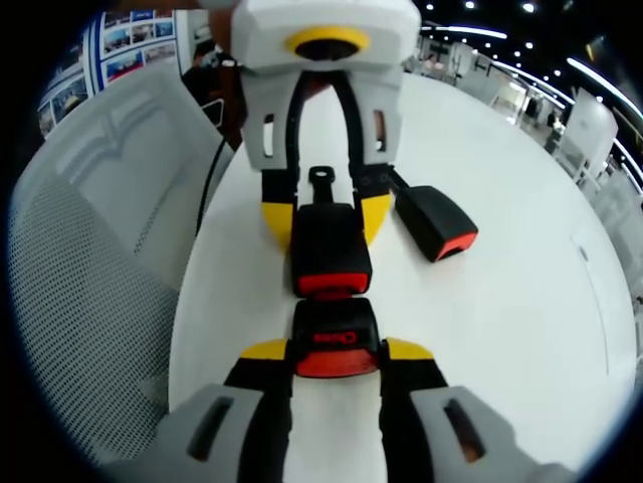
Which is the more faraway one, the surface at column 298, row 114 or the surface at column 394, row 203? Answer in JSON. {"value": "surface at column 394, row 203"}
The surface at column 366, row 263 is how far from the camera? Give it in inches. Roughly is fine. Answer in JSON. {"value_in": 5}
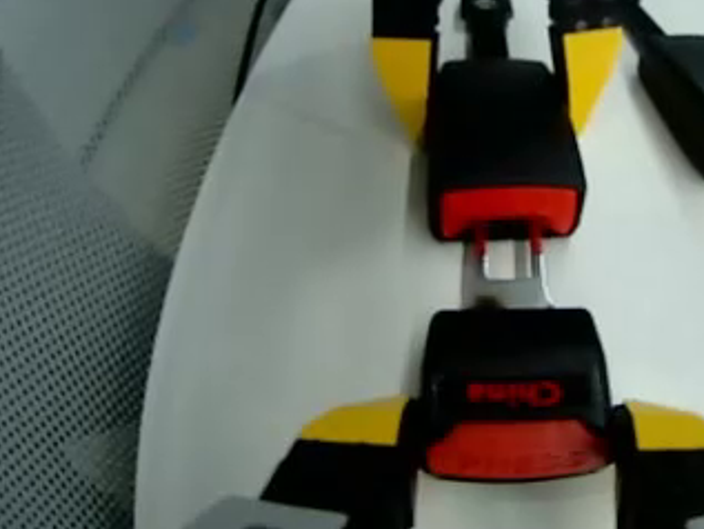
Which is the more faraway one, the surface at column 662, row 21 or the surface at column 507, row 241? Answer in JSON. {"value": "surface at column 662, row 21"}
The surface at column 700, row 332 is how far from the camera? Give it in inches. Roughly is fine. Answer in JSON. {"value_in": 5}
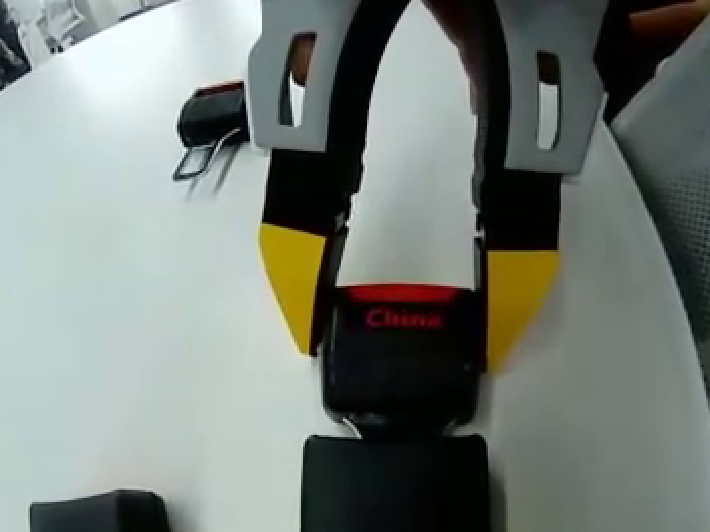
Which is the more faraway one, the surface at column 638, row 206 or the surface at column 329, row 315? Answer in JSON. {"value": "surface at column 638, row 206"}
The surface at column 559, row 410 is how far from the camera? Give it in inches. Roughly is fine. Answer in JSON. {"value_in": 5}
